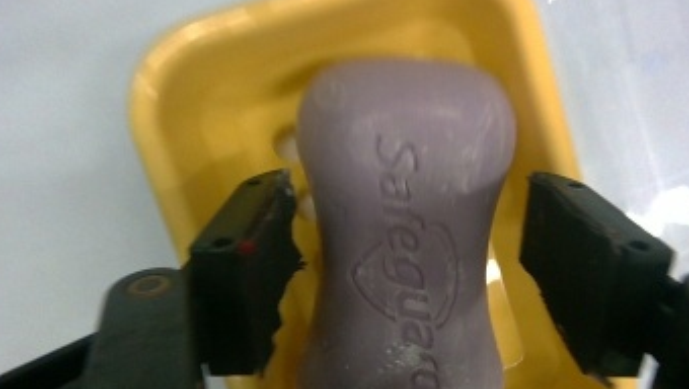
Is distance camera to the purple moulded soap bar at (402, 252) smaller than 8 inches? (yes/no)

yes

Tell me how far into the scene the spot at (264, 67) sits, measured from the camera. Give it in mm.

115 millimetres

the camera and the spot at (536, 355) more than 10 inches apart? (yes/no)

no

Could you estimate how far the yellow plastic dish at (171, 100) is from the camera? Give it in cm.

10.0 centimetres

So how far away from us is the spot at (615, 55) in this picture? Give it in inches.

5.1 inches

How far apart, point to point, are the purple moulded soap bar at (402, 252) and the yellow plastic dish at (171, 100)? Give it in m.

0.061 metres

